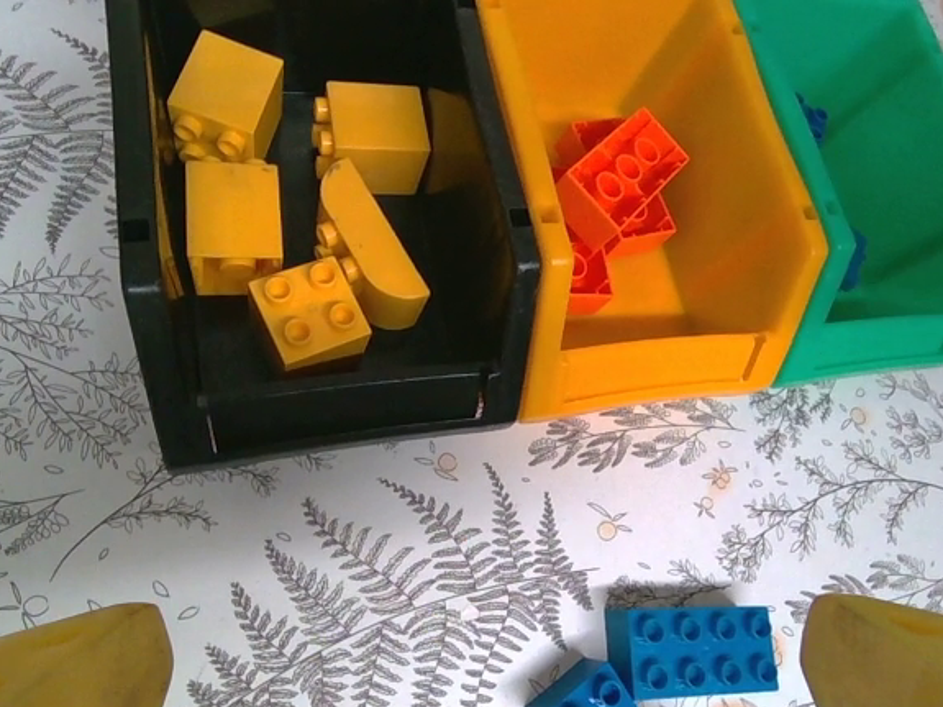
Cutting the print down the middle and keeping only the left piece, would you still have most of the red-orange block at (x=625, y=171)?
No
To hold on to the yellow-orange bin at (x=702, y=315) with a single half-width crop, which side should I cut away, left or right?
Left
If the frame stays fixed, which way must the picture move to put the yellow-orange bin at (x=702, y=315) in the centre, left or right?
Left
